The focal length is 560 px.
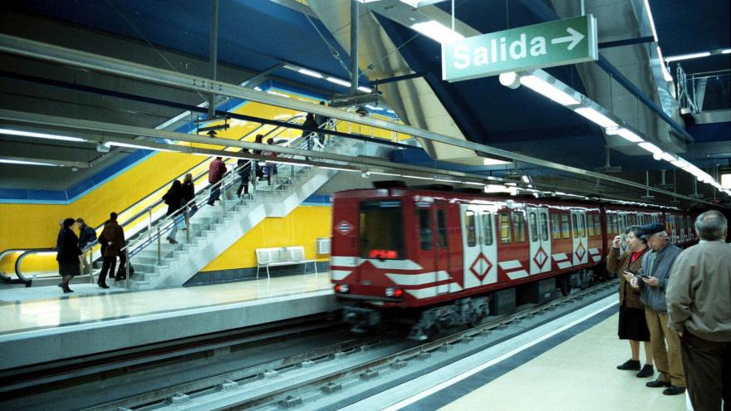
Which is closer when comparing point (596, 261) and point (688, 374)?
point (688, 374)

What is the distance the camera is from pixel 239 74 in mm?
17016

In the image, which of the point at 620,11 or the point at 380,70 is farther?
the point at 380,70

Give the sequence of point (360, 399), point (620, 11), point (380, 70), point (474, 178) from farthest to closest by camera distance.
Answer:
point (474, 178) > point (380, 70) > point (620, 11) > point (360, 399)

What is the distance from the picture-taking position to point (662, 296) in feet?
17.5

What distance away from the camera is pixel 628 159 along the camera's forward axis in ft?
58.2

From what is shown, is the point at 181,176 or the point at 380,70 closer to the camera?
the point at 380,70

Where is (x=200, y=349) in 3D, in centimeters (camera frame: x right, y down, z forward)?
(-259, 227, 873)

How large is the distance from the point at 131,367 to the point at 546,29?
7004 millimetres

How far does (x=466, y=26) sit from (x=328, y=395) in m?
6.49

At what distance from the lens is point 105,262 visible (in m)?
11.6

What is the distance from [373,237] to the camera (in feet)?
30.5

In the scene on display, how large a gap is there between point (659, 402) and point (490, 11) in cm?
785

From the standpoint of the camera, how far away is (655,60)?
1106 centimetres

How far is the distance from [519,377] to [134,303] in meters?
6.75

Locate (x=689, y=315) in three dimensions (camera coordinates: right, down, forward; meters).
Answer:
(2.39, 0.81, 4.11)

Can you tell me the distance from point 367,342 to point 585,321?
3.72 m

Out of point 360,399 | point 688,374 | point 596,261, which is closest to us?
point 688,374

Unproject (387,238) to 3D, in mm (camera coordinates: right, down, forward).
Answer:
(360, 543, 9086)

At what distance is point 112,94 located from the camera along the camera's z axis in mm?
8805

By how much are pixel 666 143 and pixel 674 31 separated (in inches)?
103

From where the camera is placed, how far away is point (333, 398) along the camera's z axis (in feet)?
22.6

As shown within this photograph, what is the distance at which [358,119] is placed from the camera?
7.68 m
